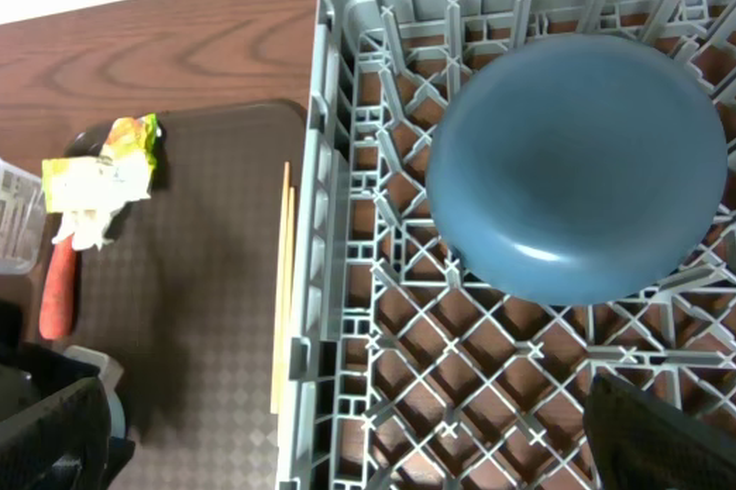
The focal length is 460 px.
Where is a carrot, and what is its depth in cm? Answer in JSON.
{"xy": [57, 304], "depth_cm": 47.1}
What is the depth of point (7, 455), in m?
0.063
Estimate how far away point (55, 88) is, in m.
0.576
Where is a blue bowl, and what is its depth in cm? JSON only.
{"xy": [577, 166], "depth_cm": 28.7}
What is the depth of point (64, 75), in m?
0.577
